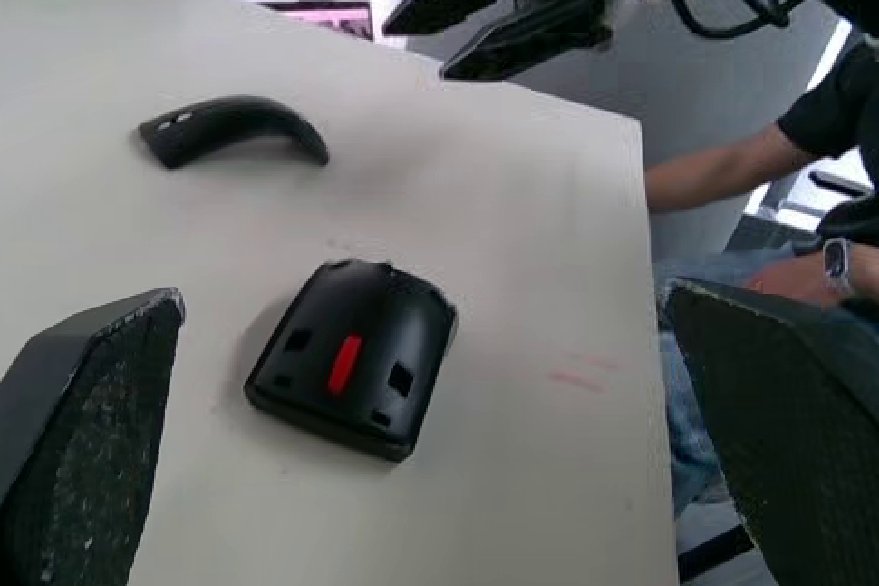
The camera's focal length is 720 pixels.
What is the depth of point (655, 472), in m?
0.249
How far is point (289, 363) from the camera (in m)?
0.234
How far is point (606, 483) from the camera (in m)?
0.238
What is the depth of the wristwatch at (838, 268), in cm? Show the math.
Real size ≈ 6.5 cm
Edge pixels: (835, 238), (841, 294)
Size in pixels = √((841 - 835)² + (294 - 238)²) = 56 px
Distance from the camera = focal length · real size / size in pixels = 720 · 6.5 / 56 = 83.6 cm
